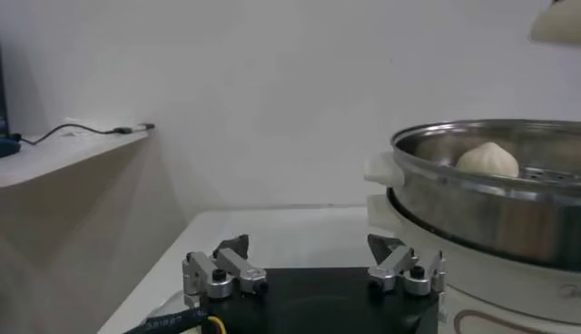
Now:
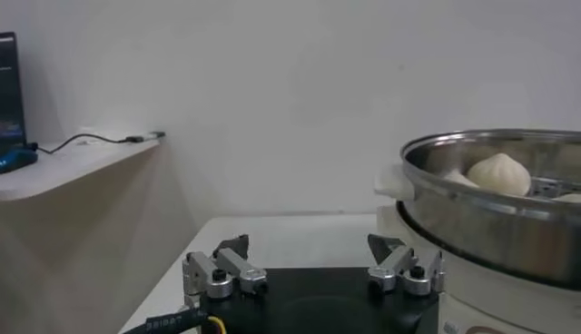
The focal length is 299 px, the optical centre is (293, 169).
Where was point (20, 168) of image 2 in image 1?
[2, 158]
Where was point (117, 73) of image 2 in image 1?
[104, 63]
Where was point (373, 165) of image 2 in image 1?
[364, 158]
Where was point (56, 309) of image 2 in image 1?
[42, 307]
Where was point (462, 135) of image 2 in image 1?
[452, 125]
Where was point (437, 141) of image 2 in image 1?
[427, 130]
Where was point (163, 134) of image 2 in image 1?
[152, 126]
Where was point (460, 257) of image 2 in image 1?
[449, 241]
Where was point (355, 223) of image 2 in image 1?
[346, 215]
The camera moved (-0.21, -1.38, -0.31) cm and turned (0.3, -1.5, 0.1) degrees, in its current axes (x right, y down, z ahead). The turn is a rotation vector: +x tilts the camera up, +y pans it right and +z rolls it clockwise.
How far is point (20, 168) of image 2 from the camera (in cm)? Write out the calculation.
Same point in image 1: (2, 158)
Lens distortion: small
Corrected for the turn = (2, 158) rotated by (-0.3, 1.5, -0.1) degrees = (17, 160)
Parallax in y = 160 - 168 = -8 px, too small to triangulate
Estimated depth ≈ 50.4 cm
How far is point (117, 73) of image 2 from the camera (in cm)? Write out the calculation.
Same point in image 1: (104, 63)
Lens distortion: small
Corrected for the turn = (104, 63) rotated by (-0.3, 1.5, -0.1) degrees = (115, 67)
Parallax in y = 67 - 73 = -6 px, too small to triangulate
Estimated depth ≈ 68.1 cm
